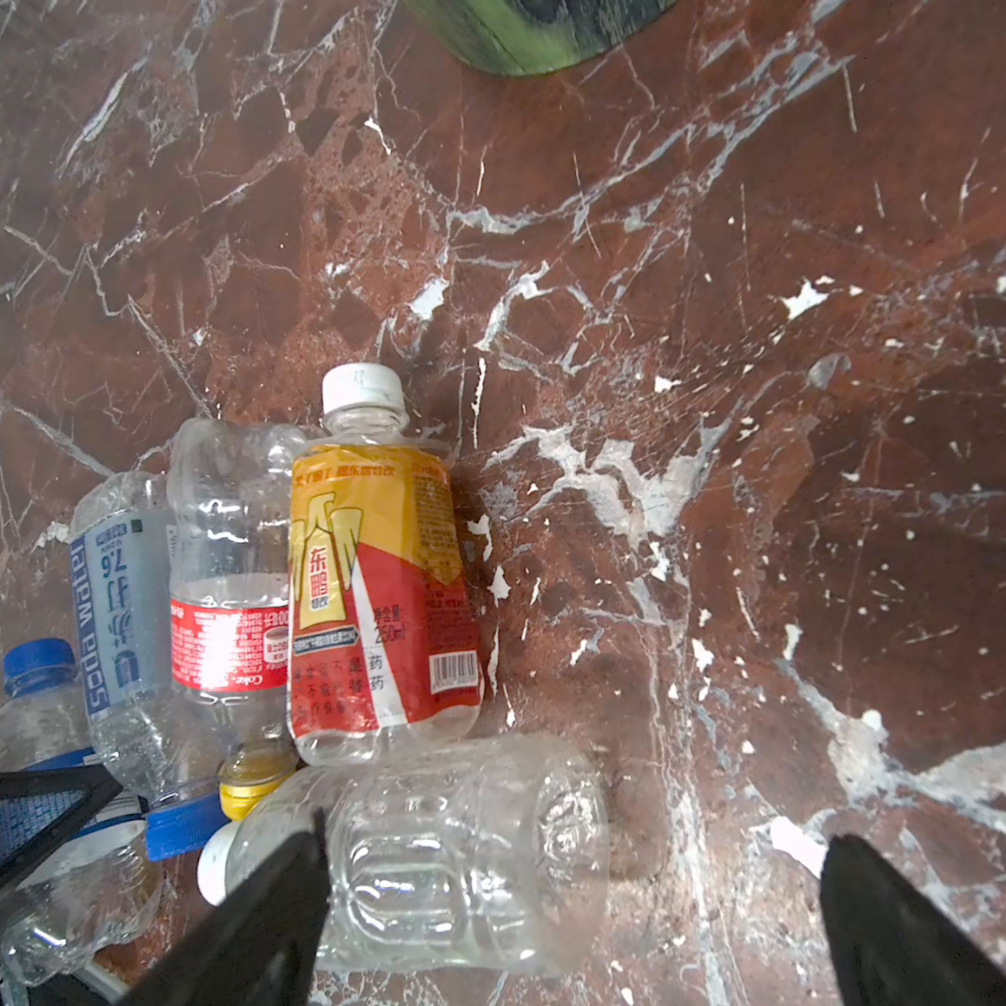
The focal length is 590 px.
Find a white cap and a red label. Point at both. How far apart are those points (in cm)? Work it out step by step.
White cap: at (359, 381), depth: about 22.1 cm
Red label: at (226, 642), depth: about 22.5 cm
Difference in the image plane: about 10.6 cm
Depth difference = 22.5 - 22.1 = 0.4 cm
Straight-line distance = sqrt(difference in the image plane^2 + depth difference^2) = sqrt(10.6^2 + 0.4^2) = 10.6 cm
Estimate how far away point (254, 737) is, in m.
0.246
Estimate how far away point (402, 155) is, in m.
0.275
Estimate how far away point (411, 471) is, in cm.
20.8
